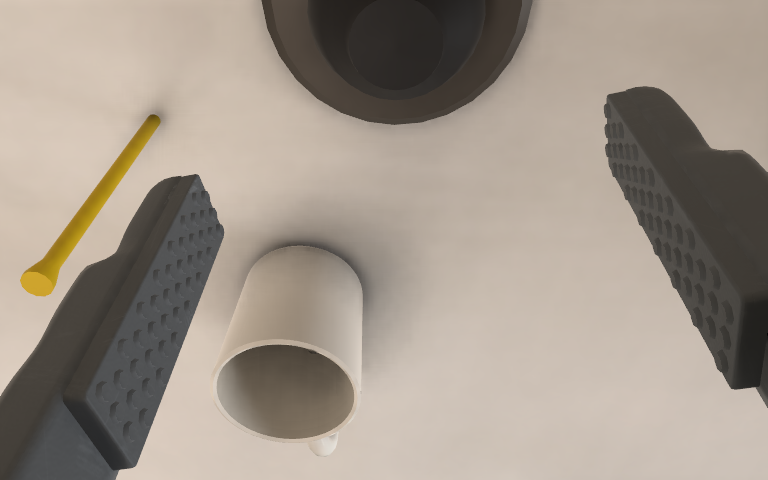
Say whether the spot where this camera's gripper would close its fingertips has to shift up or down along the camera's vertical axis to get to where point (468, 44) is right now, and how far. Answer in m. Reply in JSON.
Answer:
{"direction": "up", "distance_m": 0.056}

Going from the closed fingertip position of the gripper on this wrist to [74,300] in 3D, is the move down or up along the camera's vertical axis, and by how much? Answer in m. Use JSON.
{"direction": "down", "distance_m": 0.024}

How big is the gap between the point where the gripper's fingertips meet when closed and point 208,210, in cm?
4.1

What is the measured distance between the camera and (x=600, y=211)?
0.327m

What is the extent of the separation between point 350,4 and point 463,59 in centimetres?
4.7

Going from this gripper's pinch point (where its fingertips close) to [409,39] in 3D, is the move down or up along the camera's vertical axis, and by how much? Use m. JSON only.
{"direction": "up", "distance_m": 0.052}

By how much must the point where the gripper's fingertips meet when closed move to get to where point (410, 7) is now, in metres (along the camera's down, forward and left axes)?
(-0.061, 0.081, -0.005)

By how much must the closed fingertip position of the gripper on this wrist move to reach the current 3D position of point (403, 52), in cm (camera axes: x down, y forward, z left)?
(-4.9, 8.8, -0.3)

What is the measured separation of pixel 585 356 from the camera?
1.261 feet

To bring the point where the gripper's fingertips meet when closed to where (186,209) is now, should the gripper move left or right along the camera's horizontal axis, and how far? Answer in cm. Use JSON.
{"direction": "left", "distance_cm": 4.1}

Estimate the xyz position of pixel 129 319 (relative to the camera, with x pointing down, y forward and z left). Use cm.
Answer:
(1.2, 10.0, 3.8)

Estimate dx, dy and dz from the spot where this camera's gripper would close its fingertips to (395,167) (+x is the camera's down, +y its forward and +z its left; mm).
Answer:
(-20, 181, -2)

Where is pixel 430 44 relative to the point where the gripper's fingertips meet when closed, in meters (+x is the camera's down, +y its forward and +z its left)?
(-0.051, 0.088, -0.012)

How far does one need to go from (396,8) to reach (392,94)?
37 millimetres

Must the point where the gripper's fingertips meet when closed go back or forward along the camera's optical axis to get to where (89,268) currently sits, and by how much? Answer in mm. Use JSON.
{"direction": "back", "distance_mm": 23}

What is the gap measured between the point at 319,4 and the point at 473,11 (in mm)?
55

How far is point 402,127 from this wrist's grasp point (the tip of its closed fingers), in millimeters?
173

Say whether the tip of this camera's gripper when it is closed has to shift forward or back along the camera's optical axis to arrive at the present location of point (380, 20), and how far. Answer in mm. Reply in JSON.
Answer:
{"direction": "forward", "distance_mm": 83}

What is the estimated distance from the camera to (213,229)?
136mm

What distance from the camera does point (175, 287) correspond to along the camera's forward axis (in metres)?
0.116
